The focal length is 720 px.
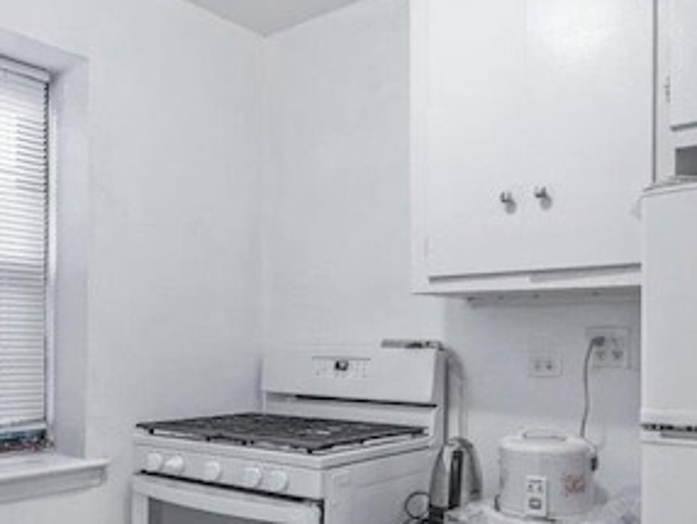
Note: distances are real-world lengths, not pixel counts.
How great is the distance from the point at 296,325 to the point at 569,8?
60.8 inches

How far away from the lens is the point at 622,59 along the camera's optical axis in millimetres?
1779

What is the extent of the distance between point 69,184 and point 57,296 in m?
0.38

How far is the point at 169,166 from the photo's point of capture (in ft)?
8.86

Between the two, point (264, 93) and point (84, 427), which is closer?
point (84, 427)

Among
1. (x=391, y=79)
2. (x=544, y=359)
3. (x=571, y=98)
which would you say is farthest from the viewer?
(x=391, y=79)

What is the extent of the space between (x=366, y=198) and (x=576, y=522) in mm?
1420

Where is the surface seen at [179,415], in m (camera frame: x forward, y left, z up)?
(2.63, 0.62, -0.57)

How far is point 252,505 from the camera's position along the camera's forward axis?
6.38ft

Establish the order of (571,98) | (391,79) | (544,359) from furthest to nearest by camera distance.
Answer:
(391,79) → (544,359) → (571,98)

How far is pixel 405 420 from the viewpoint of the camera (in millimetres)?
2435

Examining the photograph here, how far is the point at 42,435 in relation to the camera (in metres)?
2.46

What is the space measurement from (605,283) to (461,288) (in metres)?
0.42

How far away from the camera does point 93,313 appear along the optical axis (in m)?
2.41

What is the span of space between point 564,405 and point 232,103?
1.74 metres

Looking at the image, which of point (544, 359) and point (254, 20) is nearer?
point (544, 359)

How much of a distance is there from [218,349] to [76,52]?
1114mm

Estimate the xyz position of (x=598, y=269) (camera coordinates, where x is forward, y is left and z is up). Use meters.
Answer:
(1.79, -0.63, -0.02)

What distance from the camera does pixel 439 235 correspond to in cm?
208

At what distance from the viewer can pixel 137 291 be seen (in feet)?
8.35

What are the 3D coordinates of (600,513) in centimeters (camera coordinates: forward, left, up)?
(181, -67, -67)

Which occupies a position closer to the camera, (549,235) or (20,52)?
(549,235)

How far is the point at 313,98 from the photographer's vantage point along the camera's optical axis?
2922 mm
